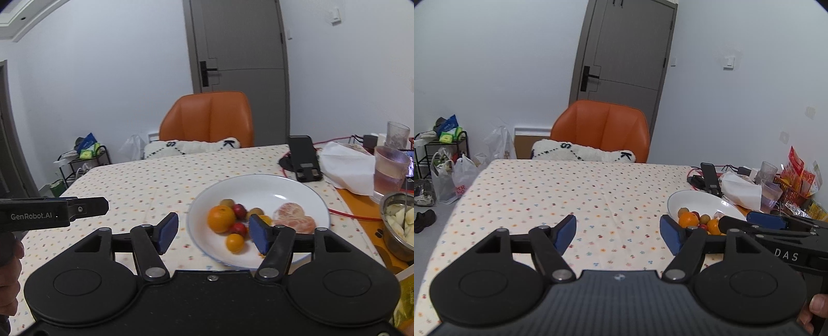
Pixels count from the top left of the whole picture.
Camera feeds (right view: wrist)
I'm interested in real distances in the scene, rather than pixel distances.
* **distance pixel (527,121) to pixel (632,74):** 1.06 metres
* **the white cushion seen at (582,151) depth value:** 0.84 metres
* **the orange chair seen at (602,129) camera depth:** 0.94 metres
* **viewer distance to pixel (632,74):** 1.65 metres
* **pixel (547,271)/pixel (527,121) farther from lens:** pixel (527,121)
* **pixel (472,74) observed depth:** 1.18 metres
